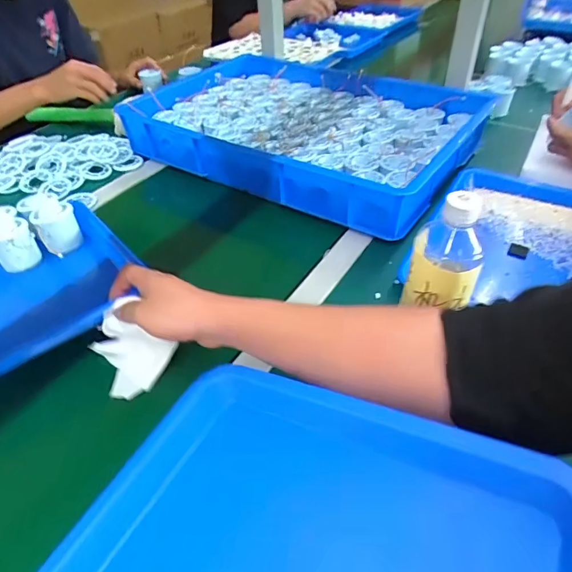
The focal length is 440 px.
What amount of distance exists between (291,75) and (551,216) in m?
0.625

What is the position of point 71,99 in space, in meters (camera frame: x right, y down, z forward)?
(-0.435, -0.379, 0.889)

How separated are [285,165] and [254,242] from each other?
14.3cm

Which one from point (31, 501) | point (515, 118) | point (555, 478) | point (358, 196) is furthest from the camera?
point (515, 118)

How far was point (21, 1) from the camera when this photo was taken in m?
1.015

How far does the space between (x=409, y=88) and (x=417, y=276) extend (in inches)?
22.98

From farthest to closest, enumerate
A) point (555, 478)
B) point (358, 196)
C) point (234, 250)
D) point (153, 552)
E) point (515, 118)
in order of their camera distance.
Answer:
point (515, 118)
point (234, 250)
point (358, 196)
point (153, 552)
point (555, 478)

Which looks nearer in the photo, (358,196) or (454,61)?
(358,196)

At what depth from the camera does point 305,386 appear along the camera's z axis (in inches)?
14.90

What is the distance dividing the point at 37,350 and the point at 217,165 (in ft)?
1.358

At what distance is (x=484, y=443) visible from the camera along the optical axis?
11.47 inches

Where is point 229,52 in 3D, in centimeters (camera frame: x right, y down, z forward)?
(-17.3, -70.8, 133.3)

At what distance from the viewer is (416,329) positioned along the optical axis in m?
0.380

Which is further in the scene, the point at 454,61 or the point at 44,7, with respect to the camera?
the point at 44,7

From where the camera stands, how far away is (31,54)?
3.418 ft

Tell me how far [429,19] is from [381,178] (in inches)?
68.93

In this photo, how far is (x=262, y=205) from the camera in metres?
0.712

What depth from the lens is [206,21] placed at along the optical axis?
6.641 ft

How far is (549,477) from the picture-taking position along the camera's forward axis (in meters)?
0.265

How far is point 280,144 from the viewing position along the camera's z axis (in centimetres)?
78.2

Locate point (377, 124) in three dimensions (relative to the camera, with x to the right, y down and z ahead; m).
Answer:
(0.176, -0.311, 0.845)

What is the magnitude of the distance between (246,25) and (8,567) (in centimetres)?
125.4

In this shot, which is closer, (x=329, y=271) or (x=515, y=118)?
(x=329, y=271)
